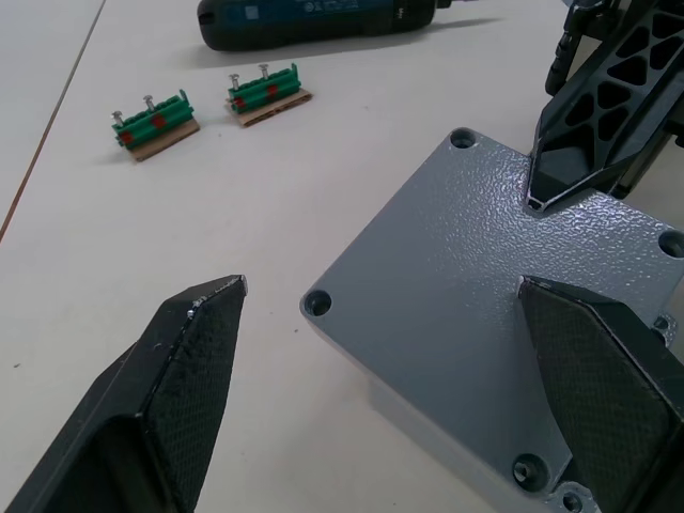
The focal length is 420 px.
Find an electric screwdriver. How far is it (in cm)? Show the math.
Location: (231, 24)
Edge pixels: (200, 25), (425, 25)
Span in the image = 425 - 200 = 225 px
Actual span ≈ 16.2 cm
Distance = focal length × actual span / span in the image = 420 × 16.2 / 225 = 30.2 cm
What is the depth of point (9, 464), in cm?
15.9
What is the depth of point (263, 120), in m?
0.265
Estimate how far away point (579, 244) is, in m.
0.111
